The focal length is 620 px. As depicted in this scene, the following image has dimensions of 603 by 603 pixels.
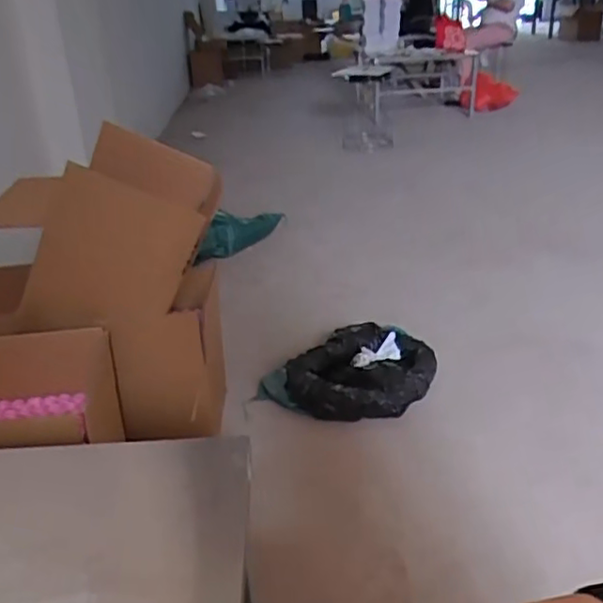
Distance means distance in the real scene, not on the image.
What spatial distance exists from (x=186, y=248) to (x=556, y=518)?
3.446 ft

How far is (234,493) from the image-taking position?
2.350 feet

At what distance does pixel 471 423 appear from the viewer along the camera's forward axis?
1.560 m

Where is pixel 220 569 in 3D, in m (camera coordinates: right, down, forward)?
(-0.082, 0.271, 0.632)

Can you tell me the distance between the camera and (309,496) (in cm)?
140.8

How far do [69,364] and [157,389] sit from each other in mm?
190

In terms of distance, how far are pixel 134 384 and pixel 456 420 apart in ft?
2.575

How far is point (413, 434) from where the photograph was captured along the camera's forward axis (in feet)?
5.058

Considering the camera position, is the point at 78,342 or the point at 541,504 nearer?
the point at 78,342

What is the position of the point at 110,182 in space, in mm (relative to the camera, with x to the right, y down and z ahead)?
(-359, -223, 1165)

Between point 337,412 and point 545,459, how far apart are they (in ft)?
1.739

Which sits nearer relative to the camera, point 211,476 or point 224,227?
point 211,476

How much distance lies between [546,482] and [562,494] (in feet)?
0.142

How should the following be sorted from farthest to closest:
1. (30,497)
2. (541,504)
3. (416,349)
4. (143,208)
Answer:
1. (416,349)
2. (541,504)
3. (143,208)
4. (30,497)

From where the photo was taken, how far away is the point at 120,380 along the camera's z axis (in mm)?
1321

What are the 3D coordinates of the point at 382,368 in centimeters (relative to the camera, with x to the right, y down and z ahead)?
(21.9, 18.1, 168.1)

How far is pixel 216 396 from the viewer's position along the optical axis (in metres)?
1.449

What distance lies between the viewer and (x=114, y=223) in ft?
4.007

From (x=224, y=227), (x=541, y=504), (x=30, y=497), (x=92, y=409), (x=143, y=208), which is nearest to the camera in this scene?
(x=30, y=497)

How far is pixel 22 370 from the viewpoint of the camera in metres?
1.275

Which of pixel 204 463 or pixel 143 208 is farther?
pixel 143 208

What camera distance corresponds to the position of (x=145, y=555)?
634 millimetres

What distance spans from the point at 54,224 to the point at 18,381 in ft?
1.108
